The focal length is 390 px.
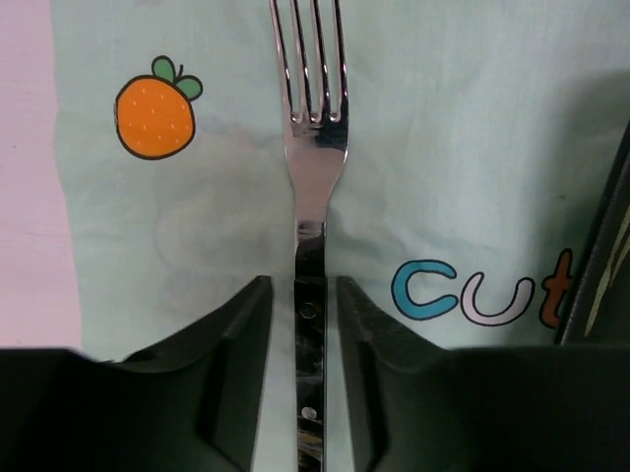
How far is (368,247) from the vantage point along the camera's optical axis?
0.141 metres

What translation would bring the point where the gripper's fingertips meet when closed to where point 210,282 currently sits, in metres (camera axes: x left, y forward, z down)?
(0.039, 0.011, 0.001)

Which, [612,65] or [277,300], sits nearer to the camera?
[612,65]

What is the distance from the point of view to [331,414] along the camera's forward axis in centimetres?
15.7

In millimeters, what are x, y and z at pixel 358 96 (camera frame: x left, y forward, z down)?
(-14, 130, -49)

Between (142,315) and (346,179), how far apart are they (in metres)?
0.112

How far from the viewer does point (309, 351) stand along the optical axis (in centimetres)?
14.5

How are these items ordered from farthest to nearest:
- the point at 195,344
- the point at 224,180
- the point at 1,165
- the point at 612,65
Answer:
the point at 1,165
the point at 224,180
the point at 612,65
the point at 195,344

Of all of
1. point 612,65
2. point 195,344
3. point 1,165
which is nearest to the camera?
point 195,344

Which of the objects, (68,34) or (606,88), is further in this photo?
(68,34)

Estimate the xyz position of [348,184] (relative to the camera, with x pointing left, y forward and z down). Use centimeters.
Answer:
(-1.1, 13.8, -2.0)

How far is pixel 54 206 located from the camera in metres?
0.172

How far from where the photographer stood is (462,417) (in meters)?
0.031

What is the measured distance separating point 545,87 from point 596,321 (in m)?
0.071

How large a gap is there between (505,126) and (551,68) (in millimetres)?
20

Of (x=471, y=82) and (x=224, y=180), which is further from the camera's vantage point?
(x=224, y=180)

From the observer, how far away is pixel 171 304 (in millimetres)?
168

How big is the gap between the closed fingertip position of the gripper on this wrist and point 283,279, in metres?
0.009

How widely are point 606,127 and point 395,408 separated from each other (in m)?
0.116

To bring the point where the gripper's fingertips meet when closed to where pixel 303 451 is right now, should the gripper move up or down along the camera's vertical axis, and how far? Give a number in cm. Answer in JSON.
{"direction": "down", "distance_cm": 7.0}

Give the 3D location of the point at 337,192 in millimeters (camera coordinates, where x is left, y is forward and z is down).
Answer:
(-7, 139, -18)

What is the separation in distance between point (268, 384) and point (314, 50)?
0.436 feet

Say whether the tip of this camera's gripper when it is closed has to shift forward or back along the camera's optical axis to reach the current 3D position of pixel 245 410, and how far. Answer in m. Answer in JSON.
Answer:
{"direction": "back", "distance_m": 0.060}

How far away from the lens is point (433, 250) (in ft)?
0.444

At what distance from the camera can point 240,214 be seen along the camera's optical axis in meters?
0.151

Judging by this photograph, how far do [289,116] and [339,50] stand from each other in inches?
1.07

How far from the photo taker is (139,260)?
0.167m
